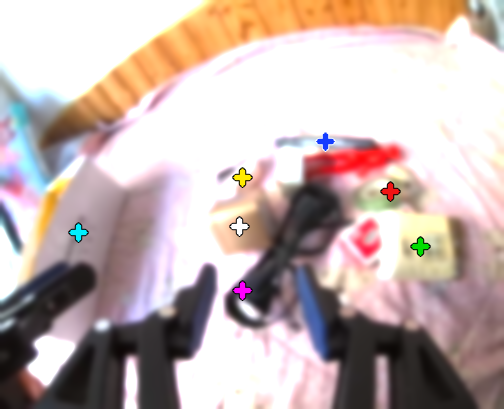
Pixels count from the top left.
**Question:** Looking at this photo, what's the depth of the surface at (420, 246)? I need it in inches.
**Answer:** 5.3 inches

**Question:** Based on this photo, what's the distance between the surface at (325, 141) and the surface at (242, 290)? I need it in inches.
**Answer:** 7.5 inches

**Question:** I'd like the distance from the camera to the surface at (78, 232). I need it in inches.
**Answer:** 10.8 inches

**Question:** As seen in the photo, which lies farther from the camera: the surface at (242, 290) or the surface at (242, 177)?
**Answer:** the surface at (242, 177)

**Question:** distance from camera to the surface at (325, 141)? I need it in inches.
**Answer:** 9.9 inches

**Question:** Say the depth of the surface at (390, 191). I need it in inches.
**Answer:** 7.1 inches

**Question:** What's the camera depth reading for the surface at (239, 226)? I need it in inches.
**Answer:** 7.9 inches

